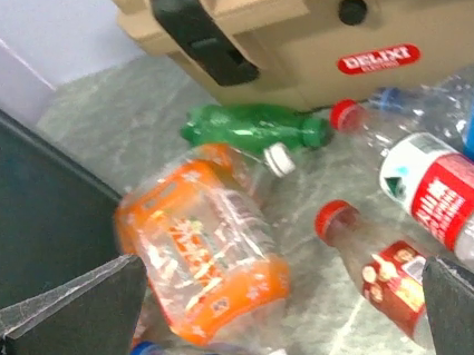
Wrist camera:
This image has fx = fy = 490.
Input: Would nudging the red-capped bottle at pixel <383, 258> a little to the right in the camera's view make the gap between the red-capped bottle at pixel <383, 258> and the gripper larger or smaller?
Output: larger
Input: Which side of the photo is the red-capped bottle at pixel <383, 258> not on, right or left?
Output: left
